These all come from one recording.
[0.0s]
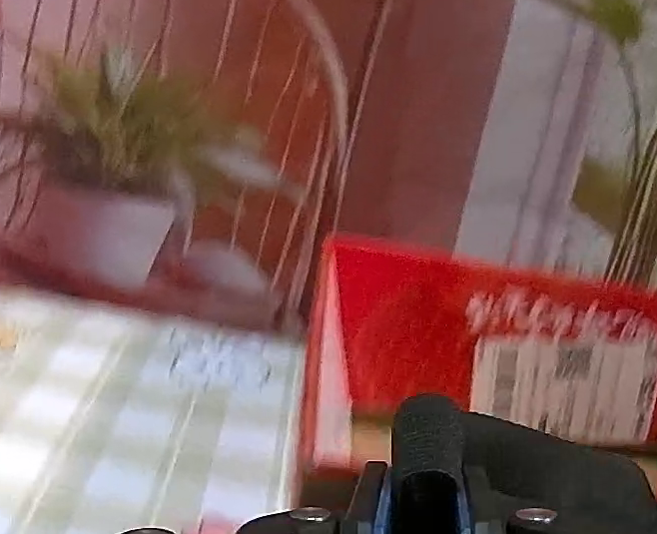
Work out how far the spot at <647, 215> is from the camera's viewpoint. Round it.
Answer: 0.66 meters
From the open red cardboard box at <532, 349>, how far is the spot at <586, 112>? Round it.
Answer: 0.28 meters
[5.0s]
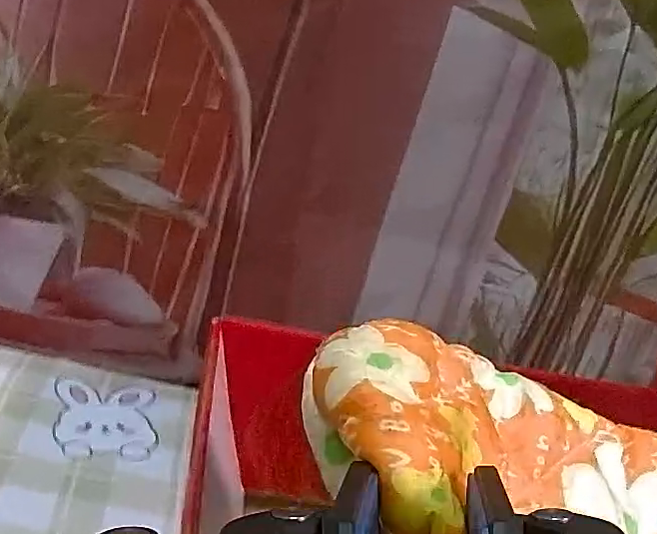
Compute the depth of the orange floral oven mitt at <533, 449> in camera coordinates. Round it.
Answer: 0.16 meters
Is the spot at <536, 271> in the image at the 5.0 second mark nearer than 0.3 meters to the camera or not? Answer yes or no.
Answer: no
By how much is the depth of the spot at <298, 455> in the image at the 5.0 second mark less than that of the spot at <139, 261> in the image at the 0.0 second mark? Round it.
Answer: 0.29 meters
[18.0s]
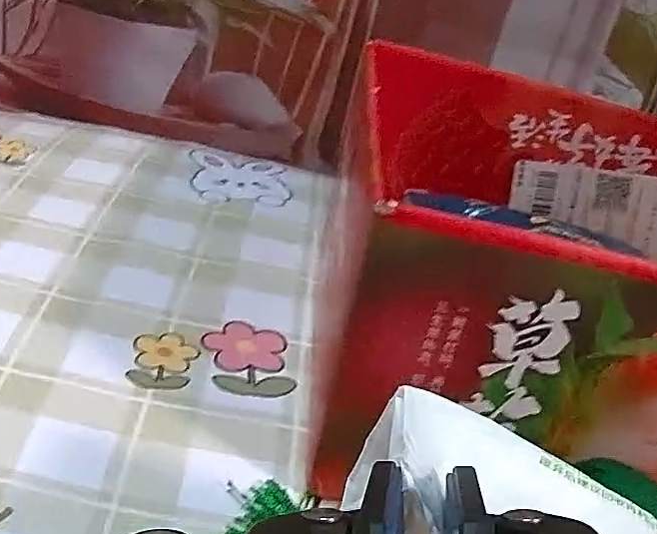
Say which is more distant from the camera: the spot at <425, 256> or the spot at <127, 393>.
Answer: the spot at <127, 393>
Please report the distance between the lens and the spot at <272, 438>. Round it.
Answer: 0.32 meters
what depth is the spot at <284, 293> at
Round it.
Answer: 0.42 meters
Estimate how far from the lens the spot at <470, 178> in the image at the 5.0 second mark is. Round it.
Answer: 0.62 meters
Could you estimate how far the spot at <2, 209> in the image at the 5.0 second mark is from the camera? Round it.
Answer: 0.61 meters
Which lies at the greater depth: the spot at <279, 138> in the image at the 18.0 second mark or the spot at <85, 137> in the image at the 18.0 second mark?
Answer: the spot at <279, 138> in the image at the 18.0 second mark
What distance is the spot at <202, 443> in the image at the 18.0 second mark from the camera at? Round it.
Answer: 0.31 meters
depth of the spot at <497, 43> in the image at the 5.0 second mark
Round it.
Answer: 0.57 meters
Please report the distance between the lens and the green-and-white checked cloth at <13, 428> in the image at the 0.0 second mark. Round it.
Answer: 0.45 meters
